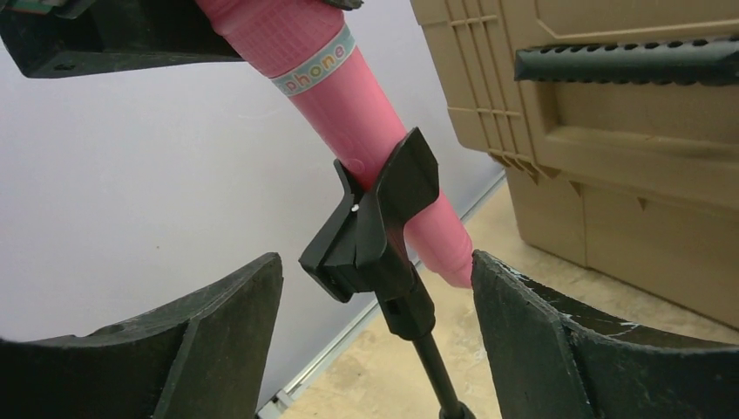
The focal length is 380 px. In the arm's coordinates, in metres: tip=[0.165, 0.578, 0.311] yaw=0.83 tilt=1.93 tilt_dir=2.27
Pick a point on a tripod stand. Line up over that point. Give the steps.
Tripod stand: pixel (355, 261)
Going straight down, the gripper lands at: (371, 281)
Offset right in the picture ≈ -0.003 m
Offset up in the picture ≈ -0.003 m
Picture right, in the arm's axes = (cos(yaw), sin(yaw)) = (cos(0.83), sin(0.83)) = (0.675, 0.738)
Picture up, in the arm's axes = (-sin(yaw), cos(yaw)) = (-0.738, 0.675)
Move = offset right * picture right + offset up * picture up = -0.003 * (0.675, 0.738) + (-0.003) * (-0.738, 0.675) = (0.000, -0.004) m
Target = tip + move = (0.165, 0.578) + (0.000, -0.004) = (0.165, 0.574) m
Length of the move = sqrt(0.000^2 + (-0.004)^2) = 0.004 m
Lined up before the move (within 0.02 m)? 0.004 < 0.02, so yes
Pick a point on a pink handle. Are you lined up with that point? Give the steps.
Pink handle: pixel (278, 30)
Going straight down, the gripper lands at: (371, 281)
Offset right in the picture ≈ 0.000 m
Offset up in the picture ≈ 0.011 m
Picture right, in the arm's axes = (cos(yaw), sin(yaw)) = (cos(0.83), sin(0.83)) = (0.675, 0.738)
Picture up, in the arm's axes = (-sin(yaw), cos(yaw)) = (-0.738, 0.675)
Move = offset right * picture right + offset up * picture up = 0.000 * (0.675, 0.738) + 0.011 * (-0.738, 0.675) = (-0.008, 0.007) m
Target = tip + move = (0.165, 0.578) + (-0.008, 0.007) = (0.157, 0.585) m
Length of the move = sqrt((-0.008)^2 + 0.007^2) = 0.011 m
Lined up (within 0.02 m)? 0.011 < 0.02, so yes
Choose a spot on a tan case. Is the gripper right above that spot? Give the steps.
Tan case: pixel (617, 153)
Going straight down, the gripper lands at: (371, 281)
Offset right in the picture ≈ 0.176 m
Offset up in the picture ≈ 0.148 m
Picture right, in the arm's axes = (cos(yaw), sin(yaw)) = (cos(0.83), sin(0.83)) = (0.675, 0.738)
Picture up, in the arm's axes = (-sin(yaw), cos(yaw)) = (-0.738, 0.675)
Move = offset right * picture right + offset up * picture up = 0.176 * (0.675, 0.738) + 0.148 * (-0.738, 0.675) = (0.010, 0.230) m
Target = tip + move = (0.165, 0.578) + (0.010, 0.230) = (0.175, 0.808) m
Length of the move = sqrt(0.010^2 + 0.230^2) = 0.230 m
Lined up (within 0.02 m)? 0.230 >= 0.02, so no
